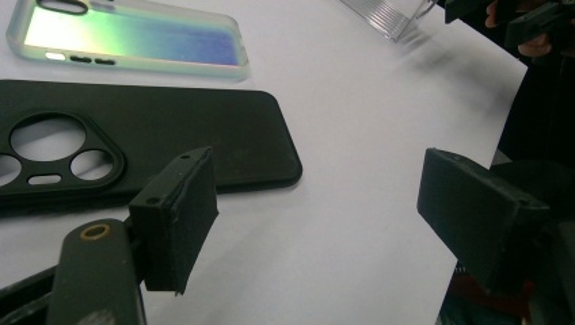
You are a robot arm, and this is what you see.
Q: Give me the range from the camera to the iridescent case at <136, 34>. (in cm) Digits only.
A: 22.0
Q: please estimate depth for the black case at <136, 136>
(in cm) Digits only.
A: 15.9
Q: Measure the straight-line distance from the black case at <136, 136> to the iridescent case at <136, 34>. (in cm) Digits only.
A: 10.7
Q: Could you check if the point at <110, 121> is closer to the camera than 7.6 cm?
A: No
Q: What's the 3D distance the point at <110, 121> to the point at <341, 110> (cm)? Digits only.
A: 17.0
